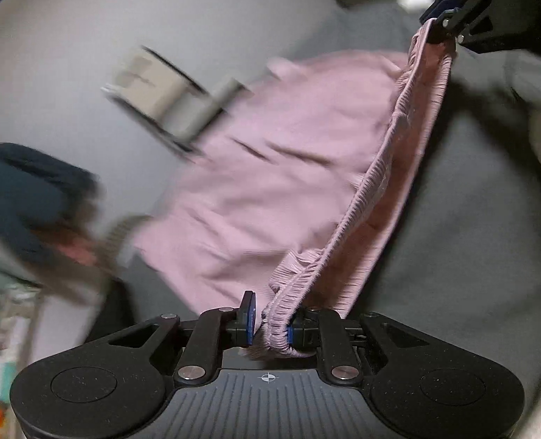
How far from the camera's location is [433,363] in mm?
58

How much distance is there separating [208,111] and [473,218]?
115.0 centimetres

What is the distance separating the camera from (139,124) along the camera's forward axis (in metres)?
1.37

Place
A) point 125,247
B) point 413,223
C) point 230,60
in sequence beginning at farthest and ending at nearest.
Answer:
1. point 230,60
2. point 125,247
3. point 413,223

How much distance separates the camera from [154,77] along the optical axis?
4.176 ft

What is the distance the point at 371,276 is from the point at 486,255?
0.08m

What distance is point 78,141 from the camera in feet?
3.87

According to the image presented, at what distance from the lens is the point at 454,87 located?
207 mm

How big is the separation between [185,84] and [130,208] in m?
0.82

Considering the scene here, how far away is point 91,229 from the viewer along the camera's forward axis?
133.1cm

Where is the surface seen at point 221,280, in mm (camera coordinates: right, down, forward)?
(-46, 57, 245)

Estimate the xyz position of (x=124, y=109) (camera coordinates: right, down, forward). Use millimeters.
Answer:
(-836, -655, 1291)

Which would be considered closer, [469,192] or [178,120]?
[469,192]

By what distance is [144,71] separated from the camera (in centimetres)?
124.0

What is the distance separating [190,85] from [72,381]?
168.6 centimetres

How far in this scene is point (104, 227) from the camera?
4.519ft

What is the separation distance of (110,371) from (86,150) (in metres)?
1.59

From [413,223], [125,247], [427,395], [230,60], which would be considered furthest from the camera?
[230,60]

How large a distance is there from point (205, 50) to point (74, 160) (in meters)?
1.04

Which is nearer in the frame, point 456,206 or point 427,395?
point 427,395

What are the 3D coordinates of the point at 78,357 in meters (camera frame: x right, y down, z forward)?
(-0.058, 0.040, 0.057)

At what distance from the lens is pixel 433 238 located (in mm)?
154

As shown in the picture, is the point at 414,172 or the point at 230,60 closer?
the point at 414,172
